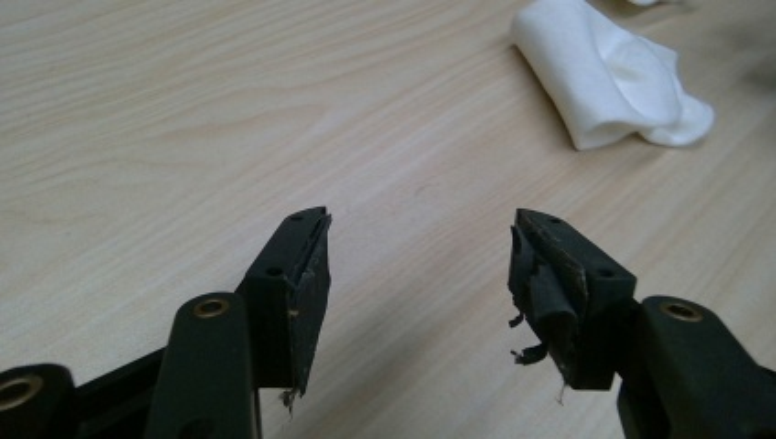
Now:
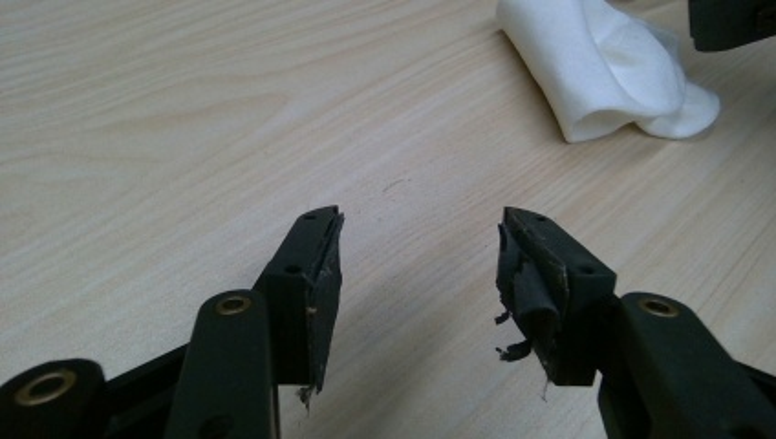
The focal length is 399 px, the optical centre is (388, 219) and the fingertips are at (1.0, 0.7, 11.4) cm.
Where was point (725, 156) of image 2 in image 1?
[718, 162]
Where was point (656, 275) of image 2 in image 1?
[658, 269]
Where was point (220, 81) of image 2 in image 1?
[262, 92]
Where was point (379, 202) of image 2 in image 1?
[412, 203]
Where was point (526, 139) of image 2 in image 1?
[539, 147]
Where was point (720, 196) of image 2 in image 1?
[715, 198]
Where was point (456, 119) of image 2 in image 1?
[476, 128]
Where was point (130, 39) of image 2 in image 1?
[178, 53]
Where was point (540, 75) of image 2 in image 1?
[552, 88]
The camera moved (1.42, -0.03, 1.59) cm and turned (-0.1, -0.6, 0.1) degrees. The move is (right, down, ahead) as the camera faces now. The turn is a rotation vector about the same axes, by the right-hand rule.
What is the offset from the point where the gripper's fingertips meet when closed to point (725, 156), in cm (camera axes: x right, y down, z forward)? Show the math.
Same point in image 1: (718, 162)
Lens distortion: small
Corrected for the turn = (718, 162) rotated by (0.1, 0.6, -0.1) degrees = (725, 160)
Shift in y = 160 − 156 = 4 px, too small to triangulate
Depth ≈ 17.9 cm
Right of the camera ≈ 15.3 cm
Down from the camera ≈ -2.9 cm
Offset = (right, down, depth) − fingertips = (15.3, -2.9, 17.9) − (1.0, 0.7, 11.4) = (14.3, -3.6, 6.5) cm
If I closed now, would that point be between the fingertips? no
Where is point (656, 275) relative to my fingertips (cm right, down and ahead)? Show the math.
Same point in image 1: (658, 269)
Lens distortion: small
Corrected for the turn = (658, 269) rotated by (0.1, 0.6, -0.1) degrees = (664, 268)
Shift in x = 664 − 656 = 8 px, too small to triangulate
Depth ≈ 14.2 cm
Right of the camera = (x − centre x) × depth / focal length = (656 − 388) × 14.2 / 399 = 9.5 cm
Down from the camera = (y − centre y) × depth / focal length = (275 − 219) × 14.2 / 399 = 2.0 cm
Offset = (right, down, depth) − fingertips = (9.5, 2.0, 14.2) − (1.0, 0.7, 11.4) = (8.5, 1.3, 2.8) cm
If I closed now, would that point be between the fingertips? no
